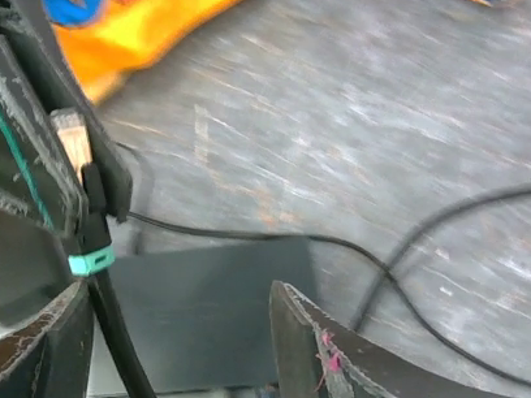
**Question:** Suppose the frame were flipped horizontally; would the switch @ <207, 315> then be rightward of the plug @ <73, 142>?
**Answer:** No

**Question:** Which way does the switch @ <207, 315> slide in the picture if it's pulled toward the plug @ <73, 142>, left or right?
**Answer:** Left

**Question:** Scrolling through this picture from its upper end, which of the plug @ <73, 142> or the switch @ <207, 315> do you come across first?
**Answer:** The plug

